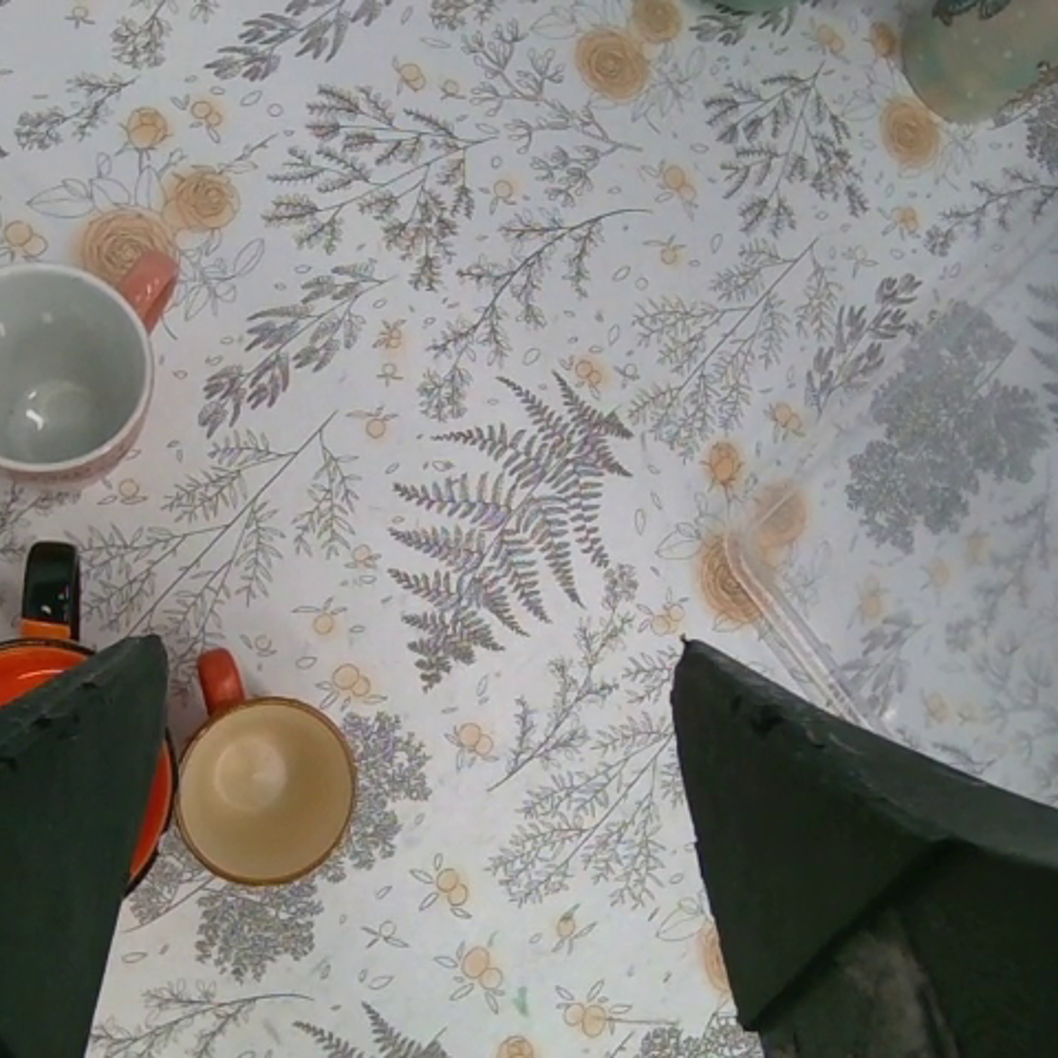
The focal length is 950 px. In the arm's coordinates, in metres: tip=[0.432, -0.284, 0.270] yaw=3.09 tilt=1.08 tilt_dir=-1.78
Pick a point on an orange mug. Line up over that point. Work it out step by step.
Orange mug: pixel (267, 761)
Going straight down, the gripper lands at: (264, 689)
Offset right in the image ≈ 0.002 m
Offset up in the image ≈ -0.026 m
Image right, in the arm's axes = (cos(yaw), sin(yaw)) = (cos(3.09), sin(3.09)) = (-0.999, 0.052)
Image up, in the arm's axes = (-sin(yaw), cos(yaw)) = (-0.052, -0.999)
Move = offset right × image right + offset up × image up = 0.002 × (-0.999, 0.052) + (-0.026) × (-0.052, -0.999) = (-0.001, 0.026) m
New position = tip + move = (0.432, -0.284) + (-0.001, 0.026) = (0.431, -0.258) m
Distance to move = √((-0.001)² + 0.026²) = 0.026 m
Already lined up (within 0.02 m)? 0.026 ≥ 0.02, so no
